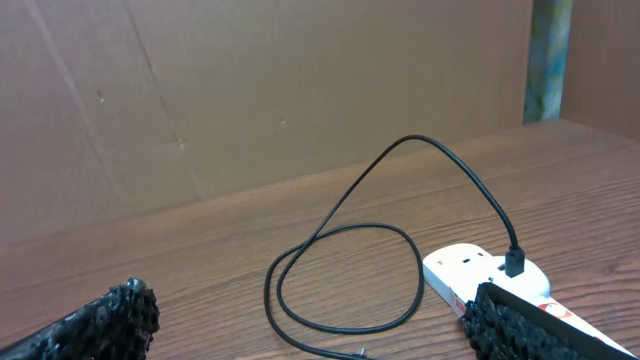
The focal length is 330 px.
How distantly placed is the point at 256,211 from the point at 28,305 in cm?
33.2

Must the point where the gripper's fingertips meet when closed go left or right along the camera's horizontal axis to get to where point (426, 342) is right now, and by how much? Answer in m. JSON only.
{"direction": "right", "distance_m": 0.094}

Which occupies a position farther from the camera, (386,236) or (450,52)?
(450,52)

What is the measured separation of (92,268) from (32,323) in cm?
9.8

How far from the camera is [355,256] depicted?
0.395 meters

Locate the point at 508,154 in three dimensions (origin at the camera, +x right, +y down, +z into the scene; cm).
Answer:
(33.1, -4.2, 55.7)

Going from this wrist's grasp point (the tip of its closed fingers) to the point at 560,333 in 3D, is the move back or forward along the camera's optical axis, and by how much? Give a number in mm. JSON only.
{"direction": "back", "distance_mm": 30}

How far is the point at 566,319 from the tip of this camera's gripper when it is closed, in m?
0.250

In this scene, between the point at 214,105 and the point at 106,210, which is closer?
the point at 214,105

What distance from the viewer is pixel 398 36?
566 millimetres

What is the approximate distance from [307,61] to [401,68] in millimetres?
172

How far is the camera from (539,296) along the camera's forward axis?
24.1 centimetres

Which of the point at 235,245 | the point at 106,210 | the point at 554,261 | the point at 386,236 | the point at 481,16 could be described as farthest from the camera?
the point at 106,210

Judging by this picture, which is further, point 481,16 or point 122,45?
point 481,16

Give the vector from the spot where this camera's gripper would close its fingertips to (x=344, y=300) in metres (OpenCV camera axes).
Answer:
(0.029, 0.092, 0.242)

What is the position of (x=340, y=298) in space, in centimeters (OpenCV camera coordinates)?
(2.5, 12.6, 34.0)

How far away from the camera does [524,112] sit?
0.655 meters

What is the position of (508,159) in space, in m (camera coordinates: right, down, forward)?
(0.320, -0.032, 0.539)

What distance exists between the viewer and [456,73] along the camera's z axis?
60.3 centimetres

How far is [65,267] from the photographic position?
1.667 feet

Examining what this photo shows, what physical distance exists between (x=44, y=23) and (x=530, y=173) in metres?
0.785

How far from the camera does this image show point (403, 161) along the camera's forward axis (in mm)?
610

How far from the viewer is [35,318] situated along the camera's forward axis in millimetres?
410

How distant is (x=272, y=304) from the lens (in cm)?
35.2

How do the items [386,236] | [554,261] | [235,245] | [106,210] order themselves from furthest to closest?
1. [106,210]
2. [235,245]
3. [386,236]
4. [554,261]

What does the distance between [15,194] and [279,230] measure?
0.517 metres

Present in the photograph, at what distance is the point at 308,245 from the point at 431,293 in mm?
170
